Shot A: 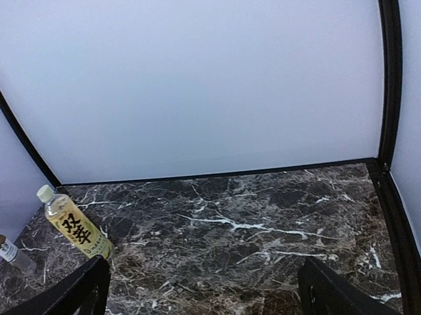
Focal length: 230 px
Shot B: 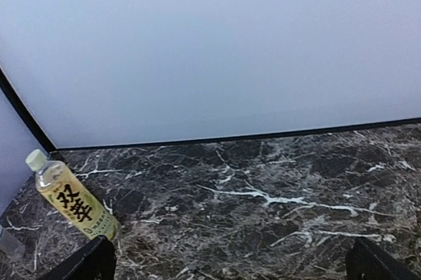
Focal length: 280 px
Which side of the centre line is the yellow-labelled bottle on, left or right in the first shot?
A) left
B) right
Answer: A
